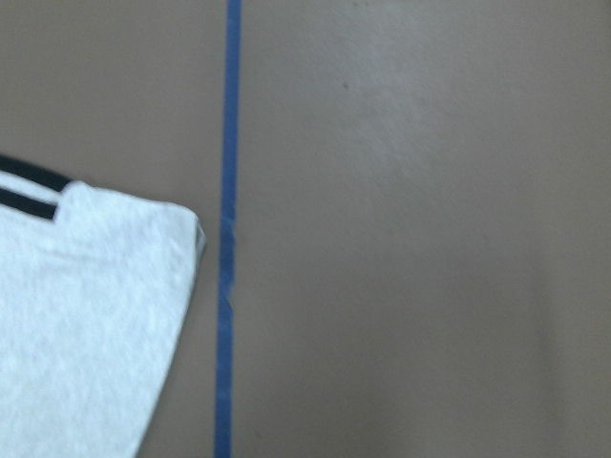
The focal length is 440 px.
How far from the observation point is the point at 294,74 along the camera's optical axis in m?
0.293

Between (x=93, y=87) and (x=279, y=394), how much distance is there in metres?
0.241

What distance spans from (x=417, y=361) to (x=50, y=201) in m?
0.253

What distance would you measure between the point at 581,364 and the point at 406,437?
105mm

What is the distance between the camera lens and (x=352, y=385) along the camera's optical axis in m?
0.253

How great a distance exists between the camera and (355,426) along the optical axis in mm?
249

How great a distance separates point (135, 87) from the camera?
30.4cm

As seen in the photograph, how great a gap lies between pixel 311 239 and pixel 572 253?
152mm

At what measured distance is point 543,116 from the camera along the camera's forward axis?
10.70 inches

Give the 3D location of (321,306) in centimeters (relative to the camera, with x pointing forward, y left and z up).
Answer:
(26.3, -0.9, -4.7)

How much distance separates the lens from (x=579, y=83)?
27.3 centimetres

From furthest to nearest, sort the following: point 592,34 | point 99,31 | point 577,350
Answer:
1. point 99,31
2. point 592,34
3. point 577,350

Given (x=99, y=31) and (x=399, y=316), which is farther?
(x=99, y=31)

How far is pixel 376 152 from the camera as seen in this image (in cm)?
27.8

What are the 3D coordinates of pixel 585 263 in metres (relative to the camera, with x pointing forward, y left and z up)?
(0.253, -0.160, -0.021)

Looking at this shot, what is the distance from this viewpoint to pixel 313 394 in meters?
0.254

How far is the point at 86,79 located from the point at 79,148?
5.1 cm

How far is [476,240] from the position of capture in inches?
10.30

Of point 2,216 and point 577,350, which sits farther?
point 2,216

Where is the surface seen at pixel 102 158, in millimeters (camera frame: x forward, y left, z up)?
(296, 137, 46)

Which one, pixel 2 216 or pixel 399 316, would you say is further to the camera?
pixel 2 216

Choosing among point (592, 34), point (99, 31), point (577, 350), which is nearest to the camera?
point (577, 350)

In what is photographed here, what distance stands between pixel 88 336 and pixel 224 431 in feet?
0.334
